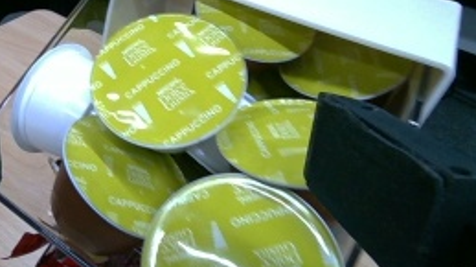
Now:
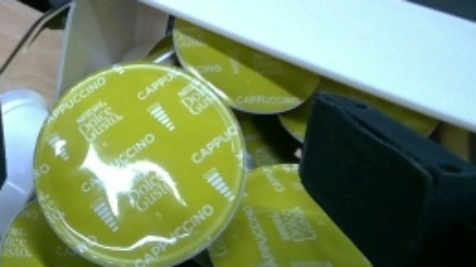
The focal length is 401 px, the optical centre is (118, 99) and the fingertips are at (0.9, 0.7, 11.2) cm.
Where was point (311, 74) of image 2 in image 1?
[307, 33]
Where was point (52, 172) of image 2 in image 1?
[104, 87]
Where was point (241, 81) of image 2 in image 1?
[248, 38]
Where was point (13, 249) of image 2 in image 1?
[74, 140]
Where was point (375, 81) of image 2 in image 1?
[360, 34]
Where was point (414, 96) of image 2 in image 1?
[388, 43]
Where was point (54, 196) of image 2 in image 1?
[105, 101]
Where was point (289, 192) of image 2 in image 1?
[282, 114]
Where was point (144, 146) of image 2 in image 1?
[171, 68]
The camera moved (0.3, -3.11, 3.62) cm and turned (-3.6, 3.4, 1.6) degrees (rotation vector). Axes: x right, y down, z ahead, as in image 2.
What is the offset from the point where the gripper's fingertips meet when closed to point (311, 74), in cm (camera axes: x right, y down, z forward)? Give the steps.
Same point in image 1: (307, 33)
Lens distortion: small
With the camera's turn undone = (307, 33) rotated by (3.6, -3.4, -1.6) degrees = (279, 4)
Disparity in y = 4 − 74 = -70 px
Pixels from centre = 4 − 99 = -95 px
Depth = (focal length × move down − pixels from centre × move ahead) ÷ disparity = (401 × (-3.11) − (-95) × 3.62) ÷ (-70) = (-1247.11 − (-343.9)) ÷ (-70) = -903.21 ÷ (-70) = 12.9 cm
Right of the camera = (x − centre x) × depth ÷ focal length = (311 − 118) × 12.9 ÷ 401 = 6.2 cm
Down from the camera = (y − centre y) × depth ÷ focal length = (74 − 99) × 12.9 ÷ 401 = -0.8 cm
Offset = (right, down, depth) − fingertips = (6.2, -0.8, 12.9) − (0.9, 0.7, 11.2) = (5.3, -1.5, 1.7) cm
Is that point where the fingertips would close? no
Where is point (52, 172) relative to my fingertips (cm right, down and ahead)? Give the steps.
Same point in image 1: (104, 87)
Lens distortion: small
With the camera's turn undone = (104, 87) rotated by (3.6, -3.4, -1.6) degrees = (79, 62)
Disparity in y = 62 − 172 = -110 px
Pixels from centre = 62 − 99 = -37 px
Depth = (focal length × move down − pixels from centre × move ahead) ÷ disparity = (401 × (-3.11) − (-37) × 3.62) ÷ (-110) = (-1247.11 − (-133.94)) ÷ (-110) = -1113.17 ÷ (-110) = 10.1 cm
Right of the camera = (x − centre x) × depth ÷ focal length = (52 − 118) × 10.1 ÷ 401 = -1.7 cm
Down from the camera = (y − centre y) × depth ÷ focal length = (172 − 99) × 10.1 ÷ 401 = 1.8 cm
Offset = (right, down, depth) − fingertips = (-1.7, 1.8, 10.1) − (0.9, 0.7, 11.2) = (-2.6, 1.1, -1.1) cm
Is that point where the fingertips would close? maybe
